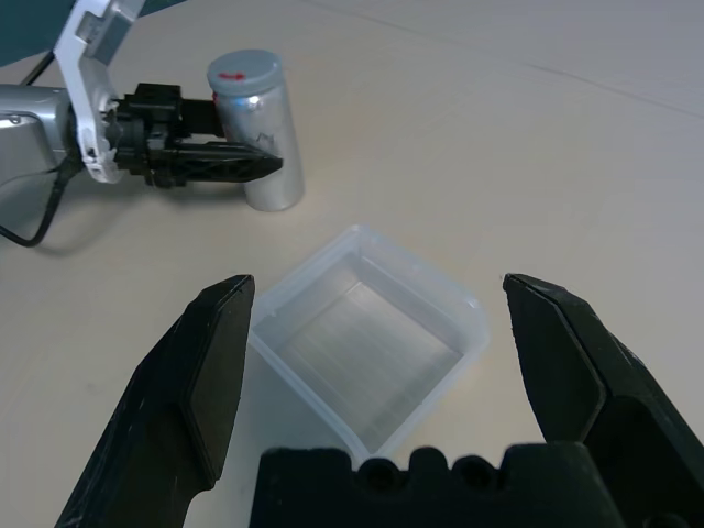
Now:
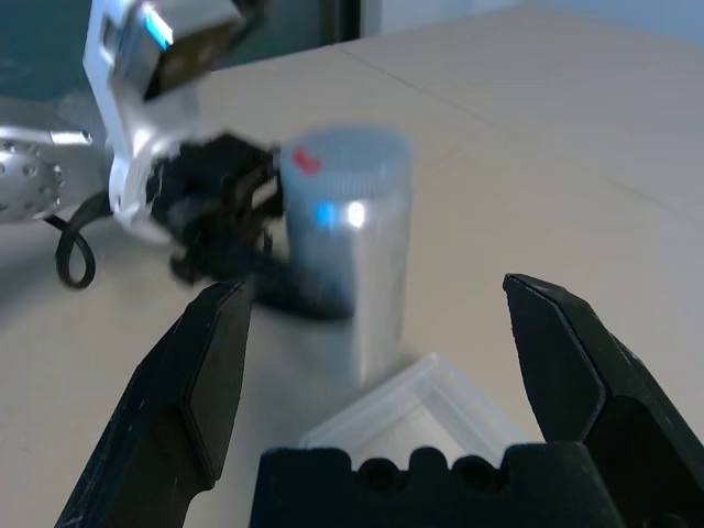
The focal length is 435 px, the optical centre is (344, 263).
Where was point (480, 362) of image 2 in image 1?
[407, 245]
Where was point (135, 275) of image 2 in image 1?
[57, 234]
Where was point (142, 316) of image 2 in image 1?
[69, 270]
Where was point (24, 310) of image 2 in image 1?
out of view
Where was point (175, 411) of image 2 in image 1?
on the gripper
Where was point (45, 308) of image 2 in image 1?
out of view
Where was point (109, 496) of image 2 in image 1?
on the gripper
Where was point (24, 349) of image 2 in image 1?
out of view
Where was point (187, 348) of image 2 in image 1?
on the gripper
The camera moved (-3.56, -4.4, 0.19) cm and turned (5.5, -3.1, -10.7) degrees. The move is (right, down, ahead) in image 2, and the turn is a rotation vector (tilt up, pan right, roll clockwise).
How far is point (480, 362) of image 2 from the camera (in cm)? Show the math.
In image 1: (407, 245)
Lens distortion: small
Without the rotation = (407, 245) rotated by (-5.5, 3.1, 10.7) degrees = (430, 301)
Parallax in y = 301 - 362 = -61 px
Pixels from centre = 301 - 263 = 38 px
Depth = (focal length * move down - pixels from centre * move ahead) / parallax = (435 * (-4.4) - 38 * 0.19) / (-61) = (-1914 - 7.22) / (-61) = -1921.22 / (-61) = 31.5 cm
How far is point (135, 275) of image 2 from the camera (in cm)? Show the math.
In image 1: (57, 234)
Lens distortion: small
Without the rotation = (57, 234) rotated by (-5.5, 3.1, 10.7) degrees = (97, 227)
Parallax in y = 227 - 275 = -48 px
Pixels from centre = 227 - 263 = -36 px
Depth = (focal length * move down - pixels from centre * move ahead) / parallax = (435 * (-4.4) - (-36) * 0.19) / (-48) = (-1914 - (-6.84)) / (-48) = -1907.16 / (-48) = 39.7 cm
